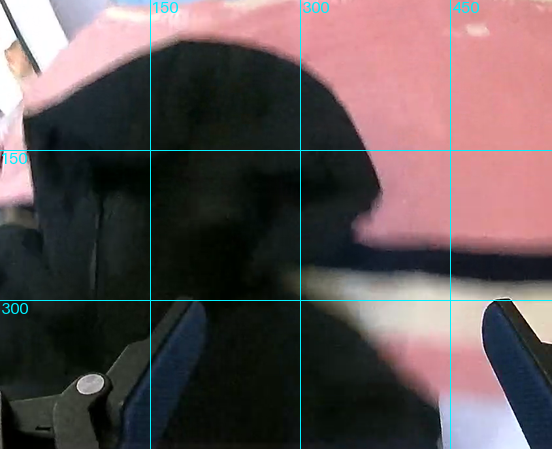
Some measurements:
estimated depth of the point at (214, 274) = 270 millimetres
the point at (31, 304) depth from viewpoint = 298 millimetres
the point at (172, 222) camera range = 274 millimetres
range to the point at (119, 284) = 281 millimetres
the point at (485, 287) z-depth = 256 millimetres
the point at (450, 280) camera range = 269 millimetres
